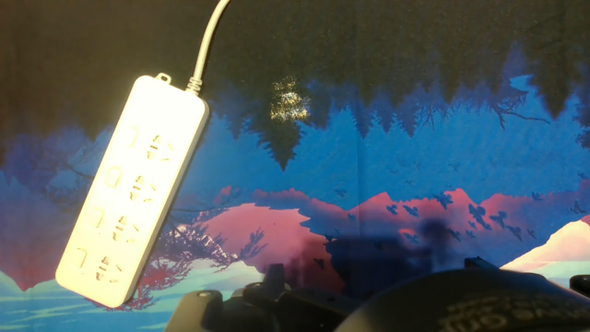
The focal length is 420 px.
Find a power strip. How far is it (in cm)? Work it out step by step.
Pixel: (150, 148)
Edges: (88, 297), (176, 89)
Size in pixels = √((176 - 88)² + (297 - 89)²) = 226 px
True size ≈ 21.6 cm
Depth = focal length · true size / size in pixels = 420 · 21.6 / 226 = 40.1 cm
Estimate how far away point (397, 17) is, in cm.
42.3
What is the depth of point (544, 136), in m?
0.43
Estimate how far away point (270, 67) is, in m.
0.42
